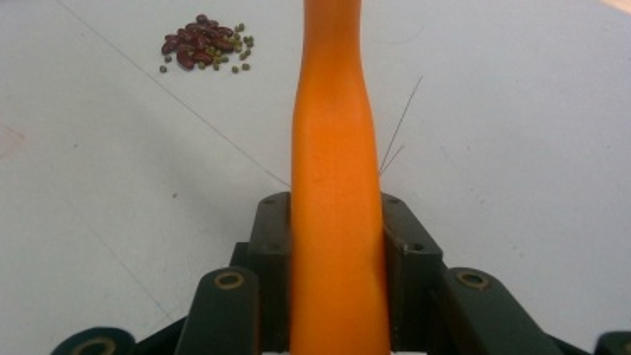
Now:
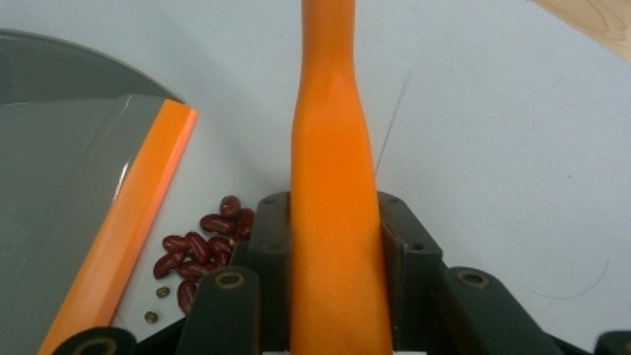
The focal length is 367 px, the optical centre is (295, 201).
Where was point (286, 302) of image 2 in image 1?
on the gripper
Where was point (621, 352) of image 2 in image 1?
on the gripper
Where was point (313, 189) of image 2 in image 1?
moved
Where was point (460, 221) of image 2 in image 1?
hidden
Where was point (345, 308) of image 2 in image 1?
moved
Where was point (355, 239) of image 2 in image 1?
moved
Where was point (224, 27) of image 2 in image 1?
out of view
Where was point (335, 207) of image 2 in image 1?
moved
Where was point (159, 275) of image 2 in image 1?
[164, 53]
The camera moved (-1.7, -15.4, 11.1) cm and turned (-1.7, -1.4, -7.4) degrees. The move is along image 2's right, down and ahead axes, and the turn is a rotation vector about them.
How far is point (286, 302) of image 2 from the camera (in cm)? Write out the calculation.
Match in image 1: it moves with the camera, so can't triangulate
Depth ≈ 7.9 cm
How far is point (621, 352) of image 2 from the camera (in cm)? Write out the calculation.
Match in image 1: it moves with the camera, so can't triangulate
Depth ≈ 5.5 cm
